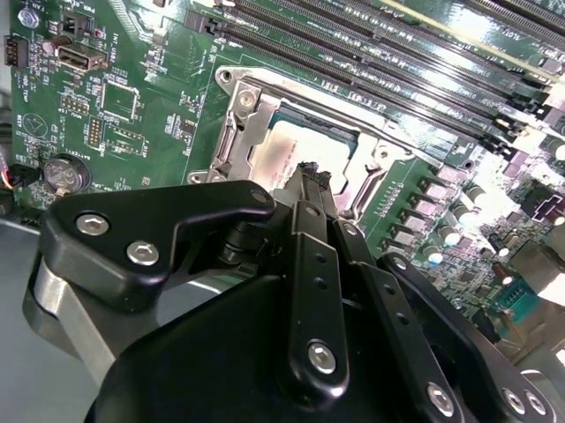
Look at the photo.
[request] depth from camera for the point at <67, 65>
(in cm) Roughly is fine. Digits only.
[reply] 16
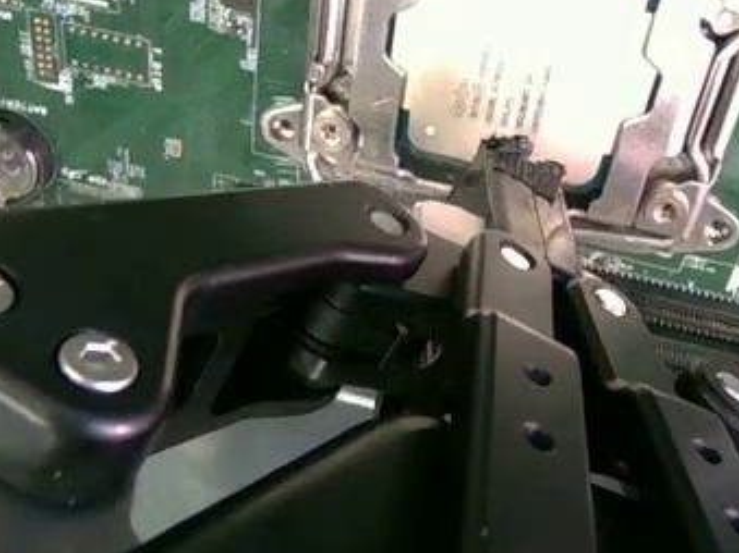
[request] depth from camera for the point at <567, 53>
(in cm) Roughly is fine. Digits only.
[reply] 15
